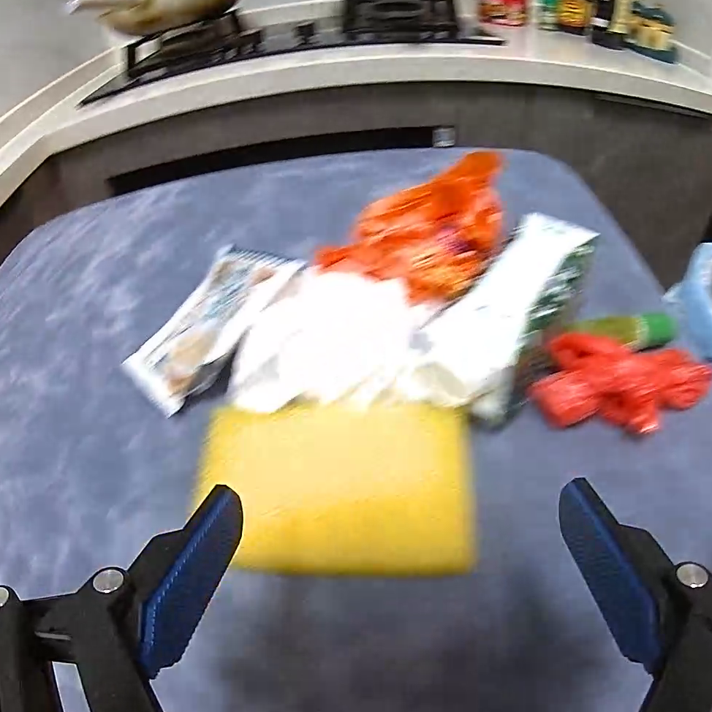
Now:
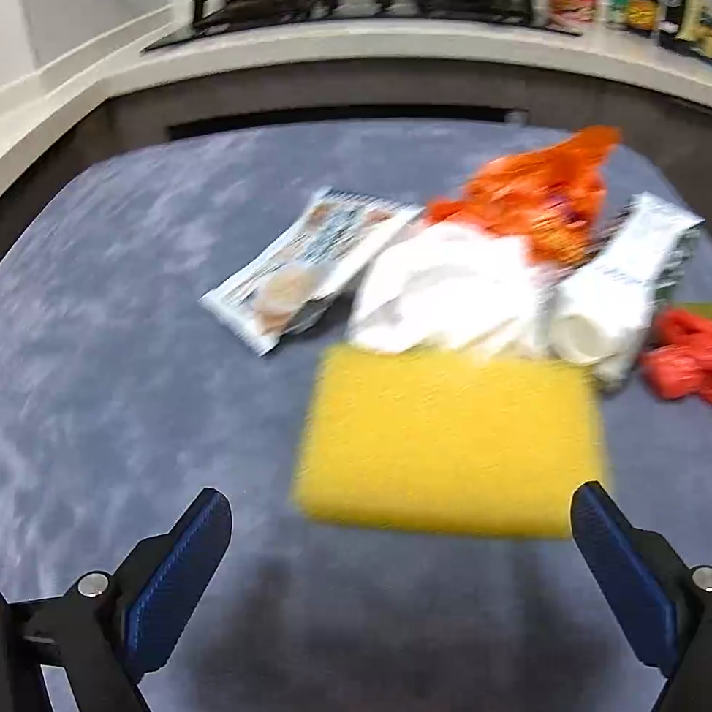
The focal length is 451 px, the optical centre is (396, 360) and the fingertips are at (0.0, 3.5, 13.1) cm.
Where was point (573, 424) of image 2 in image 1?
[442, 467]
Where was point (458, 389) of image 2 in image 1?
[329, 442]
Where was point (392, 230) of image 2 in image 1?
[274, 288]
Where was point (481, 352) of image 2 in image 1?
[355, 402]
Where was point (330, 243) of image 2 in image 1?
[226, 303]
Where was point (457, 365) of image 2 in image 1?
[330, 418]
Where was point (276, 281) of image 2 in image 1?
[181, 344]
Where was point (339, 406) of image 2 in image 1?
[222, 466]
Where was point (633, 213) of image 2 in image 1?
[516, 238]
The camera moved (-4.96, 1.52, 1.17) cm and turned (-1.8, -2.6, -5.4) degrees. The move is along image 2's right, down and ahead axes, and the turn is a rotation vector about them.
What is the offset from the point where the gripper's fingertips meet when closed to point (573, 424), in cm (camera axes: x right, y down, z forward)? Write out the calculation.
Match in image 1: (442, 467)
Lens distortion: too large to triangulate
Depth ≈ 17.6 cm
Right of the camera ≈ 7.3 cm
Down from the camera ≈ 2.6 cm
From the fingertips = (right, down, depth) - fingertips = (7.3, 2.6, 17.6) - (0.0, 3.5, 13.1) = (7.3, -0.9, 4.5) cm
Between the fingers? no
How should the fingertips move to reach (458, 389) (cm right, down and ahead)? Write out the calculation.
Match in image 1: (329, 442)
Lens distortion: small
Corrected for the turn = (329, 442) rotated by (1.8, 2.6, 5.4) degrees = (343, 421)
Parallax in x = 343 - 458 = -115 px
Pixels from centre = 343 - 396 = -53 px
Depth = (focal length * move right - pixels from centre * move ahead) / parallax = (451 * (-4.96) - (-53) * 1.17) / (-115) = (-2236.96 - (-62.01)) / (-115) = -2174.95 / (-115) = 18.9 cm
Right of the camera = (x - centre x) * depth / focal length = (458 - 396) * 18.9 / 451 = 2.6 cm
Down from the camera = (y - centre y) * depth / focal length = (389 - 360) * 18.9 / 451 = 1.2 cm
From the fingertips = (right, down, depth) - fingertips = (2.6, 1.2, 18.9) - (0.0, 3.5, 13.1) = (2.6, -2.3, 5.8) cm
Between the fingers? no
